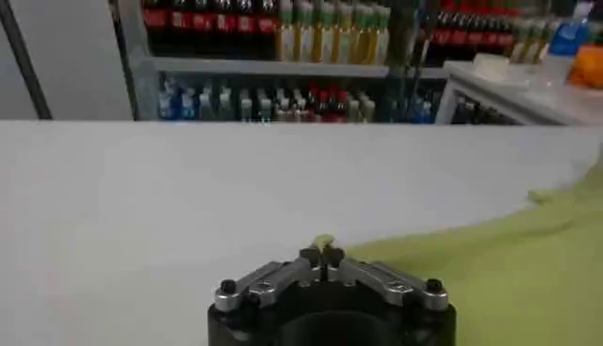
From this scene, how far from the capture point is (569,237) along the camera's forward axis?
30.1 cm

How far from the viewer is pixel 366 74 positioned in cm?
120.3

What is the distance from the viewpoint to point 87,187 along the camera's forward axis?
0.32 metres

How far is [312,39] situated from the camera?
3.651 ft

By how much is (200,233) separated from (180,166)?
4.78 inches

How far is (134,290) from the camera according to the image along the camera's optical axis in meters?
0.22

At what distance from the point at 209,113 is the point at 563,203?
1050mm

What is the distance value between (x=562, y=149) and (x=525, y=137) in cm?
5.3

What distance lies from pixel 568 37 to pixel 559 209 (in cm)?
66.7

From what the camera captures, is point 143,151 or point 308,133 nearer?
point 143,151

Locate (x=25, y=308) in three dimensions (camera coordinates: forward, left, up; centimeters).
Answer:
(20.1, 17.9, -8.6)

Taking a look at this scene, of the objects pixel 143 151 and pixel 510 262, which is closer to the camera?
pixel 510 262

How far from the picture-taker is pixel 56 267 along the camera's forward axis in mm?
229

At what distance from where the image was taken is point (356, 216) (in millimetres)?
308

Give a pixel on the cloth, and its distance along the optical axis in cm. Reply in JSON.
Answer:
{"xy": [509, 263], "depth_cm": 26.6}

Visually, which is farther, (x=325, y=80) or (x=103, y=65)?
(x=103, y=65)

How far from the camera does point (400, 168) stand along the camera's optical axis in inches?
15.64

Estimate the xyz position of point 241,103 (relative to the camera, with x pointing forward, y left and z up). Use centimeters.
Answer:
(118.1, 23.1, 27.8)
